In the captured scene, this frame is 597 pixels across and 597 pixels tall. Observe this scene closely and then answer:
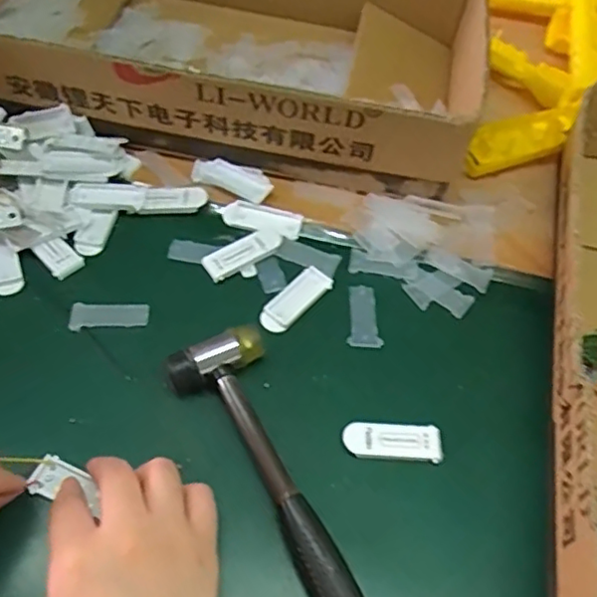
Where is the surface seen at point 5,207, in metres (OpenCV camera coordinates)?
(-0.202, -0.063, 0.431)

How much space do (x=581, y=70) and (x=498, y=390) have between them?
0.327 metres

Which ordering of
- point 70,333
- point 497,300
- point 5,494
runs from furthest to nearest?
point 497,300, point 70,333, point 5,494

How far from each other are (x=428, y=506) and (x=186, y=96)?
1.001 feet

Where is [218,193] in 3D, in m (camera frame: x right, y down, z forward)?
(-0.061, -0.080, 0.477)

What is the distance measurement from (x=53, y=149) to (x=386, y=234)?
0.821 ft

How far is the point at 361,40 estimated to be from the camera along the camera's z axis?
1.751ft

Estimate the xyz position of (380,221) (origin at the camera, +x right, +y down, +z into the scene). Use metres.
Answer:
(0.060, -0.056, 0.455)

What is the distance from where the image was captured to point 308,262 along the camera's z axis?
45.1 centimetres

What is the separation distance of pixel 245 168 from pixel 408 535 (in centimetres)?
28.9

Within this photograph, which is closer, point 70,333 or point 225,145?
point 70,333

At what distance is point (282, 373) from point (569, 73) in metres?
0.394

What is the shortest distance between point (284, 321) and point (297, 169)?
127mm

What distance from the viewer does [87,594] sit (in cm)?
26.1

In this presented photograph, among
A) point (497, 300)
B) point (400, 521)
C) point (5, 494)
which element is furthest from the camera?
point (497, 300)

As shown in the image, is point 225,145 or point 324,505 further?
point 225,145

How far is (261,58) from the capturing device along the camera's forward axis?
55.9 cm

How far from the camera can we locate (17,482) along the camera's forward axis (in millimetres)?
322

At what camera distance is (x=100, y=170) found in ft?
1.494

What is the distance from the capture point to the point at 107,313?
1.329ft

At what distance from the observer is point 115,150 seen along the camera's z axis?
0.466 metres

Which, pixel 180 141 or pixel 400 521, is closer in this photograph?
pixel 400 521

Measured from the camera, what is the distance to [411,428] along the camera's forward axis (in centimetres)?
37.6
